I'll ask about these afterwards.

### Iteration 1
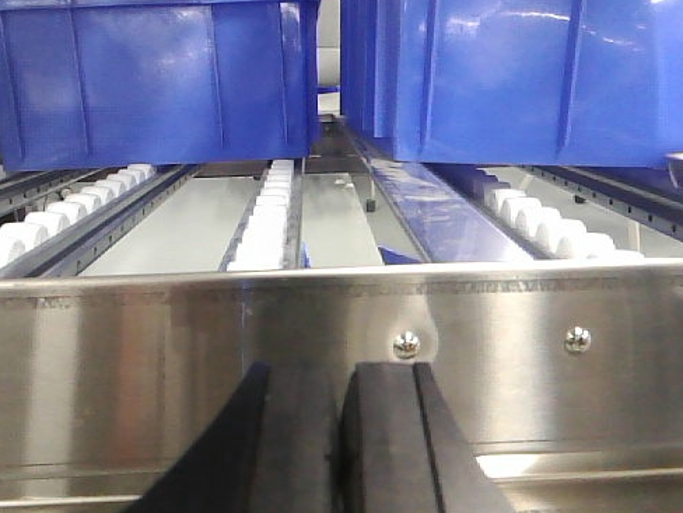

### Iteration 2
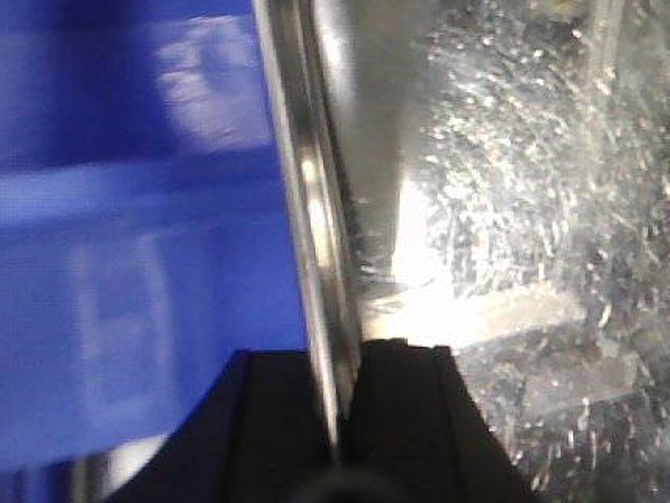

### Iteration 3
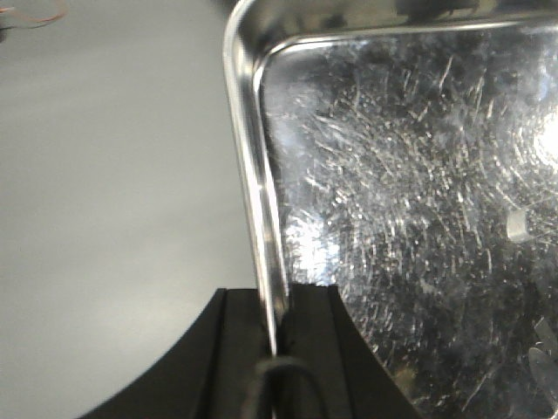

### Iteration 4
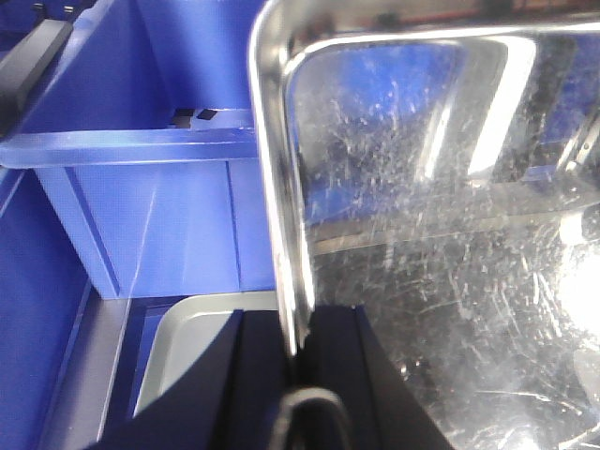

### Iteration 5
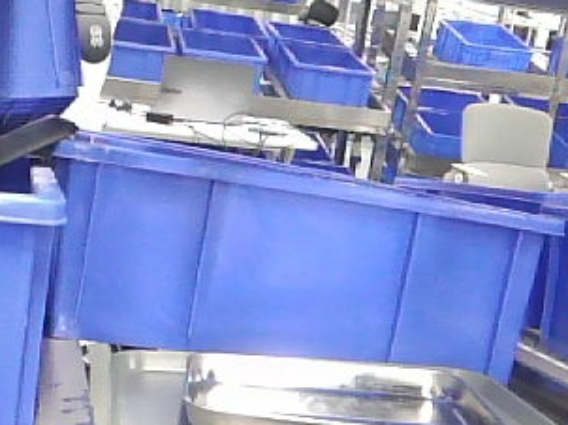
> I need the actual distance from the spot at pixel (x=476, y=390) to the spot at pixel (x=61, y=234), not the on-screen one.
38.7 centimeters
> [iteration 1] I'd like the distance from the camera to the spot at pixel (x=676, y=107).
49.9 centimeters
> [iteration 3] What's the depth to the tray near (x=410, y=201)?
16.4 centimeters
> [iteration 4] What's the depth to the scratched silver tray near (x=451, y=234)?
17.0 centimeters
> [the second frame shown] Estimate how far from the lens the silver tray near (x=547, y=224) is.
15.2 centimeters
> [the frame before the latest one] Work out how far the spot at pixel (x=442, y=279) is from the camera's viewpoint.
16.9 centimeters
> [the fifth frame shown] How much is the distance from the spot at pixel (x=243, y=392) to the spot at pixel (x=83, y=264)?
18.0 centimeters
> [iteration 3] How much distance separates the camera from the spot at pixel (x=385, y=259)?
16.1 centimeters
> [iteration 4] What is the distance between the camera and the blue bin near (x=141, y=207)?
33.9 centimeters
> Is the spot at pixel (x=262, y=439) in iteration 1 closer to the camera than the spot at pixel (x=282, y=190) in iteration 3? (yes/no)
yes
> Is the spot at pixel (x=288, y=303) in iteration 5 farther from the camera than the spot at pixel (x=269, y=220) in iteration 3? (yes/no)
yes
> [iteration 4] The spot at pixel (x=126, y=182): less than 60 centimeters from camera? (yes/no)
yes
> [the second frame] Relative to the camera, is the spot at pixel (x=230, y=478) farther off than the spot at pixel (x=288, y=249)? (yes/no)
no
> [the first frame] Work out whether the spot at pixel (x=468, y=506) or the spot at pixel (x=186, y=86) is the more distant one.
the spot at pixel (x=186, y=86)
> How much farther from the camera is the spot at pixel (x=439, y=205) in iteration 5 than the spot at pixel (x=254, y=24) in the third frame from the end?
67.3 centimeters
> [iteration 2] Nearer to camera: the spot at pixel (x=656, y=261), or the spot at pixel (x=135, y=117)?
the spot at pixel (x=656, y=261)
